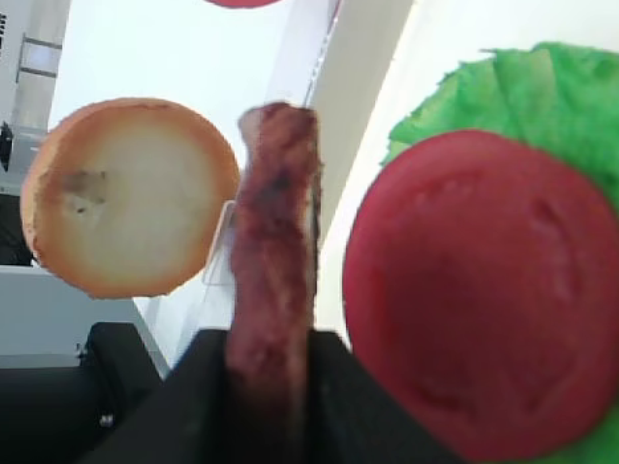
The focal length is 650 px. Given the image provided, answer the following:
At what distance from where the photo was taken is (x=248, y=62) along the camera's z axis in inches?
12.75

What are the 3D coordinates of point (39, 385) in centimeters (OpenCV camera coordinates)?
(-17.3, 9.8, 40.4)

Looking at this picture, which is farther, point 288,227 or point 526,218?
point 526,218

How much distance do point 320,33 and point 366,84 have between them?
0.047m

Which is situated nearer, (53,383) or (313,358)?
(313,358)

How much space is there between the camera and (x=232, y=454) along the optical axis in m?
0.099

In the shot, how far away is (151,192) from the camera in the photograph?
11.14 inches

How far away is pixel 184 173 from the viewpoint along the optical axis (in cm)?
28.7

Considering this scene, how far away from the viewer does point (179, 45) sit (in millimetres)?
396

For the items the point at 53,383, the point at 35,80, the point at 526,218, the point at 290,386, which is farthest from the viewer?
the point at 35,80

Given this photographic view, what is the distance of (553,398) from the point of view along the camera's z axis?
14.0 centimetres

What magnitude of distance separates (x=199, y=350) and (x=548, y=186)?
0.086 m

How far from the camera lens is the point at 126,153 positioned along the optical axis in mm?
271

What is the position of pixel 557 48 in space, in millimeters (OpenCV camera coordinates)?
(58, -43, 157)

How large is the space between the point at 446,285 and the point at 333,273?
91 millimetres

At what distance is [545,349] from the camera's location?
0.143 m

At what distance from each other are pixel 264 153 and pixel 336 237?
14.9cm

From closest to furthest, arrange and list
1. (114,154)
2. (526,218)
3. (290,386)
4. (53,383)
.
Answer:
(290,386) < (526,218) < (114,154) < (53,383)

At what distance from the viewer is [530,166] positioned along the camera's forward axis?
15.0 centimetres

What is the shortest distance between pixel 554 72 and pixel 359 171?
98mm

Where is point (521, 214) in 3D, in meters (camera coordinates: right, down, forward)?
(0.048, -0.004, 0.150)

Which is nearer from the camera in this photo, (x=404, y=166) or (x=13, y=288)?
(x=404, y=166)

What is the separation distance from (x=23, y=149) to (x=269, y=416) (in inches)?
46.97
